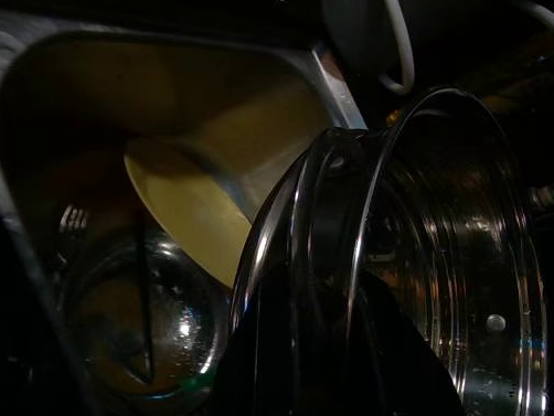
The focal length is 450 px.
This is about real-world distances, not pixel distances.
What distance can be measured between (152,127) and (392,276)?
34.8 centimetres

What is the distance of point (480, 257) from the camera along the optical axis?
191 mm

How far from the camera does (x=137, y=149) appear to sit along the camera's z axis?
451mm

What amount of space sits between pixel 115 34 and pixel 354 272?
0.261 m

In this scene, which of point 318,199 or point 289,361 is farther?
point 318,199

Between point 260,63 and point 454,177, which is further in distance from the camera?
point 260,63

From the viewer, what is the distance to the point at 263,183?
0.527 metres

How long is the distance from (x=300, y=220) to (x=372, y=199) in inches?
0.64

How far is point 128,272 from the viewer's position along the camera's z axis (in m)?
0.414

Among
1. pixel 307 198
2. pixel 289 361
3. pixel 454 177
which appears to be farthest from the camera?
pixel 454 177

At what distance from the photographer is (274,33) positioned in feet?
1.338

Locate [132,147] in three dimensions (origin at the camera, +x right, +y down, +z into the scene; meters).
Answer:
(-0.145, -0.061, 0.447)

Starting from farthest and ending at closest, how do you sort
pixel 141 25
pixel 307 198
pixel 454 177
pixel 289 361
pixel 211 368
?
pixel 211 368
pixel 141 25
pixel 454 177
pixel 307 198
pixel 289 361

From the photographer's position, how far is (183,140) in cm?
50.3

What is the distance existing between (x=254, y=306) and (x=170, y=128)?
0.427 meters

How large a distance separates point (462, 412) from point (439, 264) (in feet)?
0.439

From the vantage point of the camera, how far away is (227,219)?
1.734 ft

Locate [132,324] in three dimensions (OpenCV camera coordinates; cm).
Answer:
(-13.1, 10.6, 40.4)

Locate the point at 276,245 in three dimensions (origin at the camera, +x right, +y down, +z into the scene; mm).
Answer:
(0, 9, 107)

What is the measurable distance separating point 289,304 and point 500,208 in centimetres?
13.6

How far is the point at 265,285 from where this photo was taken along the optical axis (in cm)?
9.1

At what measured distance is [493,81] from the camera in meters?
0.415

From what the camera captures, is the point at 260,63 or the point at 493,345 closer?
the point at 493,345
